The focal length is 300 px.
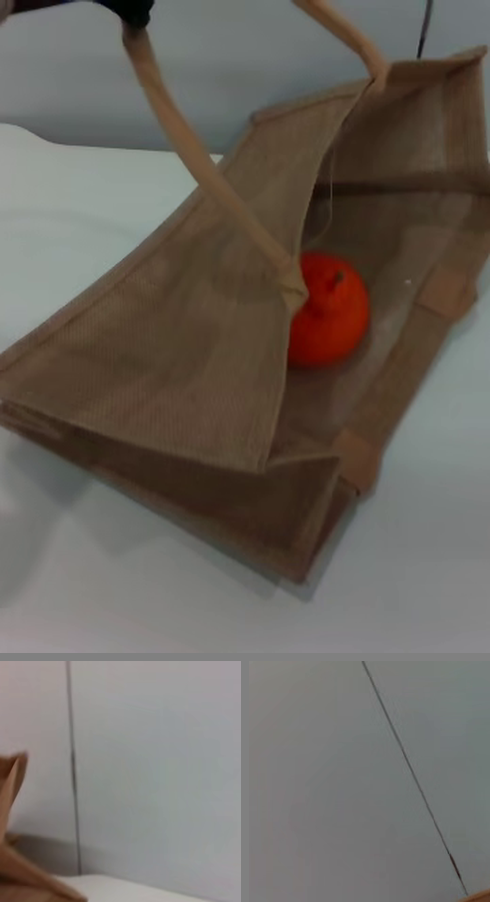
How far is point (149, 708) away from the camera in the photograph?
32.5 cm

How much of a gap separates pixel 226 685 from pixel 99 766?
163 mm

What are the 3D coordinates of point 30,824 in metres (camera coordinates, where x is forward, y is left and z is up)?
(0.443, 0.132, -0.062)

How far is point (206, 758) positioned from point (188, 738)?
2.9 cm

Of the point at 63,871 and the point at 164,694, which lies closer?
the point at 164,694

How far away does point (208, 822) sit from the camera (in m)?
0.339

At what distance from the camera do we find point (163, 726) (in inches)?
12.82

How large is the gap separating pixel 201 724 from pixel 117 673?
0.342ft

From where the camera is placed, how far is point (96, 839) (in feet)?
1.326

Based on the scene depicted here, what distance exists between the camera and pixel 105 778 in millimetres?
372

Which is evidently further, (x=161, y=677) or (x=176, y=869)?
(x=176, y=869)

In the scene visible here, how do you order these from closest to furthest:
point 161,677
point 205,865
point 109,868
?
point 161,677 < point 205,865 < point 109,868

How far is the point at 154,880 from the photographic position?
0.385 m

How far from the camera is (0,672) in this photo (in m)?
0.382

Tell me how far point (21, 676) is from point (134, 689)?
0.484 feet

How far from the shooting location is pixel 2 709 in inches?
15.71

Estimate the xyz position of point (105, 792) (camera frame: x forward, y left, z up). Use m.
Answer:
(0.378, 0.018, -0.014)

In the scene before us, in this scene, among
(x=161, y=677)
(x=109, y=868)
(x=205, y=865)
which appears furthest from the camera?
(x=109, y=868)

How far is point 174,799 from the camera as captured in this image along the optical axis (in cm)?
34.6

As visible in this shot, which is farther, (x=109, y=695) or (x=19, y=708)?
(x=19, y=708)

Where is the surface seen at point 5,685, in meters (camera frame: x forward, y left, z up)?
(0.385, 0.147, 0.122)

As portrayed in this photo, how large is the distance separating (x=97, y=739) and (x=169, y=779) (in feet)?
0.320

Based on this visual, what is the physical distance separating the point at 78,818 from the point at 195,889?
0.169 m
